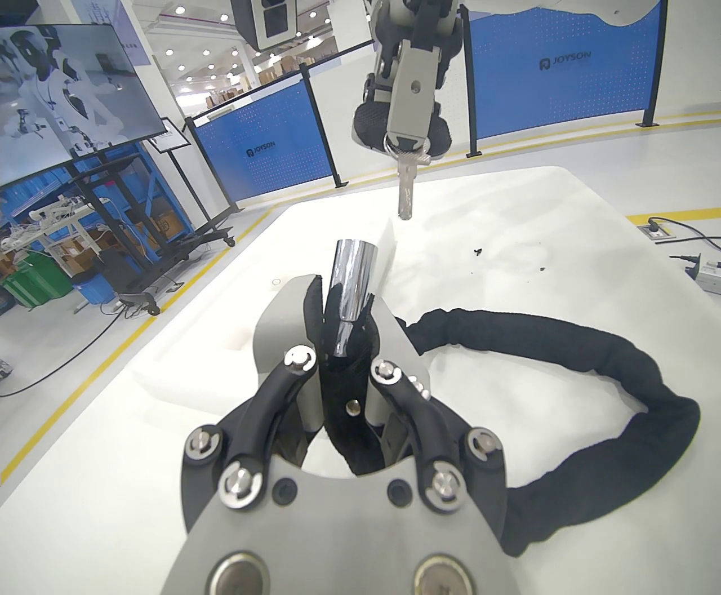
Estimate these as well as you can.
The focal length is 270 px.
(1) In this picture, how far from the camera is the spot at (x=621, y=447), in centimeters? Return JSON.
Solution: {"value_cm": 13.3}
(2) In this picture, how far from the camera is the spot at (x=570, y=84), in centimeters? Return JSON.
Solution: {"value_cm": 207.8}
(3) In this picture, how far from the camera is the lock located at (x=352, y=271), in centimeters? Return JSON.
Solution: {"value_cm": 11.5}
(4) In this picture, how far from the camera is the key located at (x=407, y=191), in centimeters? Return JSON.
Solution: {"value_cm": 14.4}
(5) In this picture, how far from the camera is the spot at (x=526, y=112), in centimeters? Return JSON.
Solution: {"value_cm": 230.3}
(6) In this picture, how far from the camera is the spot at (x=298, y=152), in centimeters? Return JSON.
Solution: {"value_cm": 298.3}
